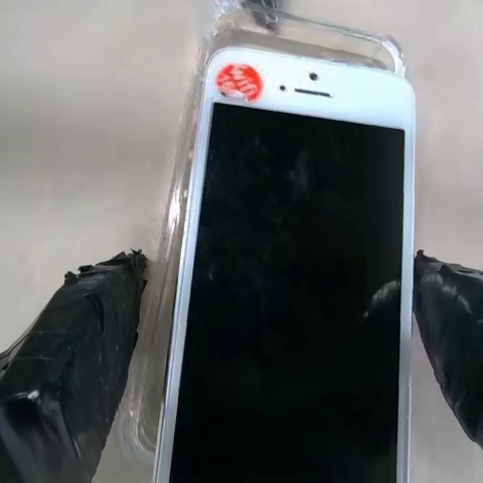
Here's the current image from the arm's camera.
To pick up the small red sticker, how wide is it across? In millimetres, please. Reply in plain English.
Somewhere near 11 millimetres.

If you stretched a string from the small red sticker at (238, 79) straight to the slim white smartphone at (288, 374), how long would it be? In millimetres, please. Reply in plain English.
The distance is about 71 millimetres.

